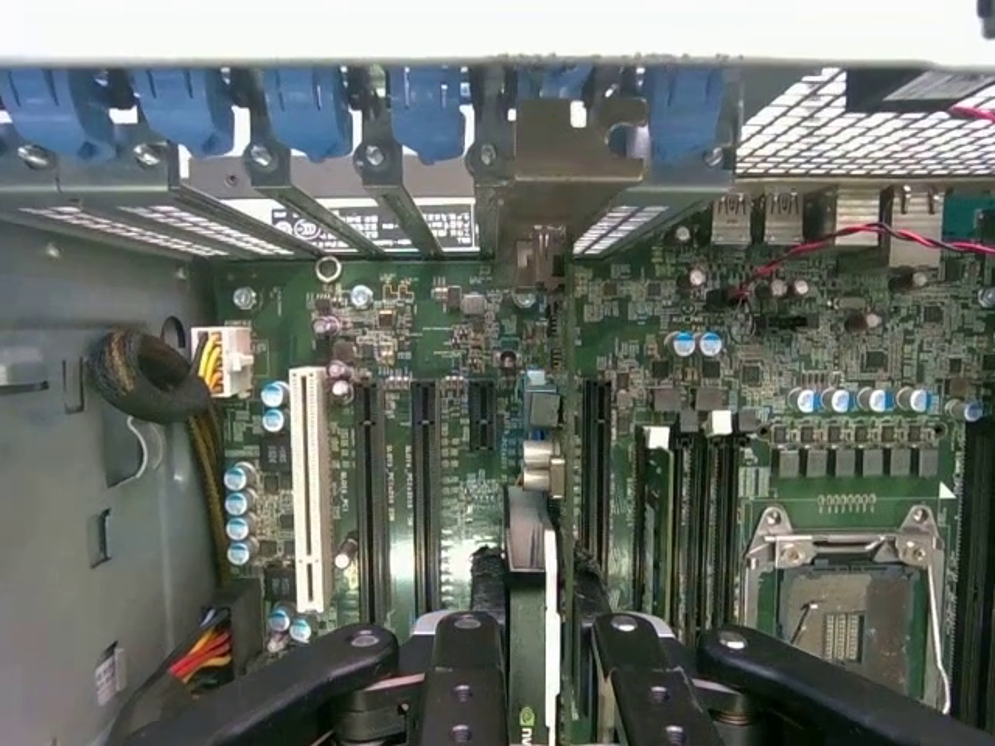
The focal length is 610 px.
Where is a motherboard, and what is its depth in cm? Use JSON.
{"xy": [757, 431], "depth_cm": 22.4}
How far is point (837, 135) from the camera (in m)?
0.14
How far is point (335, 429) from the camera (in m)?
0.22
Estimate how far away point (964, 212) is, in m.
0.21
